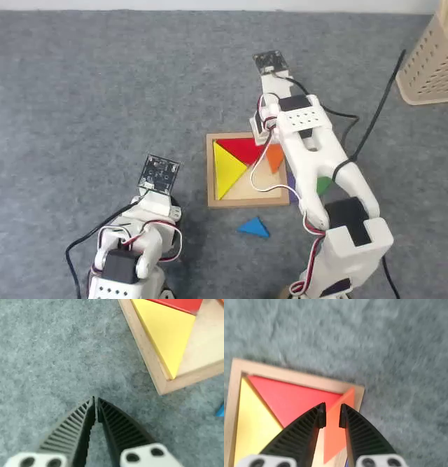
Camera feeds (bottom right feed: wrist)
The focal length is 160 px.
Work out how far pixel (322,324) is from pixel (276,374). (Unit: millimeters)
about 61 mm
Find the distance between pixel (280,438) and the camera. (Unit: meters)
about 0.086 m
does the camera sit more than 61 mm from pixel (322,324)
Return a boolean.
true
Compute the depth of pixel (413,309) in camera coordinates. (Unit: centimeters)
about 13.9 cm
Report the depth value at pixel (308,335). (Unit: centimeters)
about 14.5 cm
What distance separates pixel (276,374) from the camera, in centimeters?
about 14.4 cm
